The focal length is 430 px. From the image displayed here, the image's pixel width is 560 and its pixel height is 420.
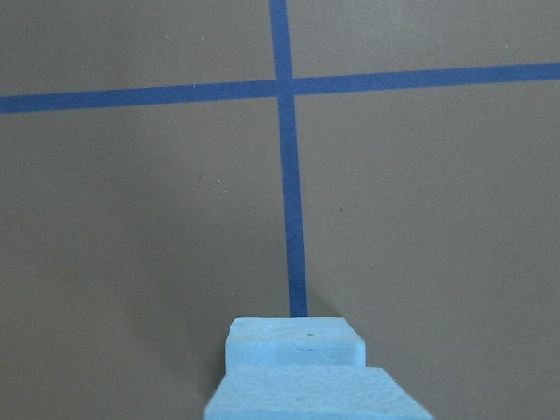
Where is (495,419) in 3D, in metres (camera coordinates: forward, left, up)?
(0.242, -0.122, -0.119)

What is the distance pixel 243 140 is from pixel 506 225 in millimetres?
159

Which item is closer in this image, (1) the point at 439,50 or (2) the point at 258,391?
(2) the point at 258,391

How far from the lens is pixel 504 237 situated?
24.8cm

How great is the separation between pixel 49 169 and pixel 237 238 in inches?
4.53

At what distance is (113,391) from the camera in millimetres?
240

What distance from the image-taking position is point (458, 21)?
25.4 cm

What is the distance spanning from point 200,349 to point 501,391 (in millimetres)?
173

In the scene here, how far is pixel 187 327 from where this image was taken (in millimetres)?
243

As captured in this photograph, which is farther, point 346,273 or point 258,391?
point 346,273

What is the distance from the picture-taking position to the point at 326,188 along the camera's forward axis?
9.77 inches

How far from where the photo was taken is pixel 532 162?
9.86 inches

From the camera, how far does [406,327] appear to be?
0.245m

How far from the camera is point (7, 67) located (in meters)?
0.249

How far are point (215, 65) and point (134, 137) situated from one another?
63 mm

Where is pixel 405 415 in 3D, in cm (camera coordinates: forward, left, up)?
(10.8, -3.2, -5.2)

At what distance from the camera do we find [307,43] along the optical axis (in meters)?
0.252

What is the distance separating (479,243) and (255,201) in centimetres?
13.2

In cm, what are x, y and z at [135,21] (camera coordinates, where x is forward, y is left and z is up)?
(25.1, 8.4, 11.0)

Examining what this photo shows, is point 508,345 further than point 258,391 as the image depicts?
Yes

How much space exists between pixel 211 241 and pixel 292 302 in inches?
2.29
